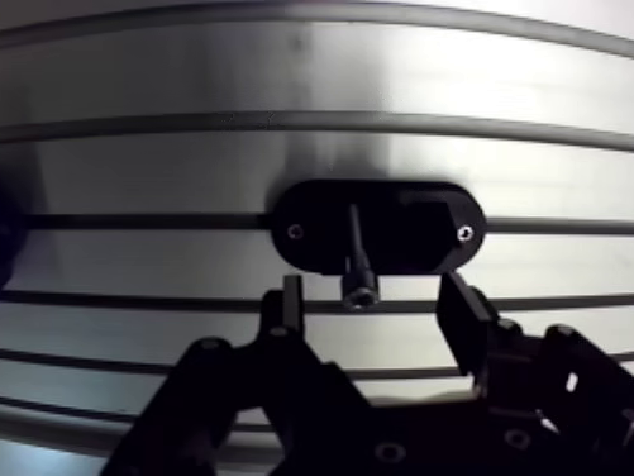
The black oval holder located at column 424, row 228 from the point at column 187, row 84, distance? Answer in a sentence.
It's about 5.0 in.
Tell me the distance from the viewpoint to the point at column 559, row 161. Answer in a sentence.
It's roughly 8.8 in from the lens.
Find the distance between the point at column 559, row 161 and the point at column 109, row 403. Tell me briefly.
Around 12.2 in.
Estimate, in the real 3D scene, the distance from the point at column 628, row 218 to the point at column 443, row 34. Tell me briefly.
Roughly 6.0 in in a straight line.
